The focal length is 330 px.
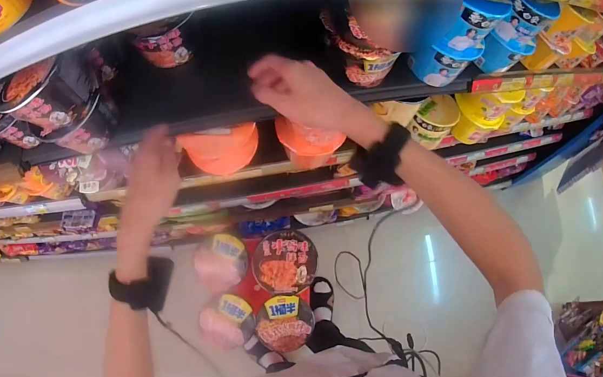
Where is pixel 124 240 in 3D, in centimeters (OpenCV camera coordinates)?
(-18.4, 5.8, 31.1)

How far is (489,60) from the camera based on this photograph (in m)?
0.529

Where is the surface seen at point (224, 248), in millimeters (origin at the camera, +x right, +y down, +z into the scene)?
(-190, 151, 811)

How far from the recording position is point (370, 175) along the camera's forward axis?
34.7cm

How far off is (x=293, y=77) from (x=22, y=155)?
54.4cm

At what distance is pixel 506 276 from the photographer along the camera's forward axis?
0.987ft

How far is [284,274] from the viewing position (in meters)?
0.718

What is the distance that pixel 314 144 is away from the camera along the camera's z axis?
62.8 centimetres

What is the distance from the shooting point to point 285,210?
1202mm

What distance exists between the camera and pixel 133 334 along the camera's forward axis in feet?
1.020

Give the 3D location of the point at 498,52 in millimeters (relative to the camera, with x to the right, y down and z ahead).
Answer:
(379, -230, 495)

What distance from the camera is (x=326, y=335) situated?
4.047ft

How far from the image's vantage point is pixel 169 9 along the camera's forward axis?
27.7cm
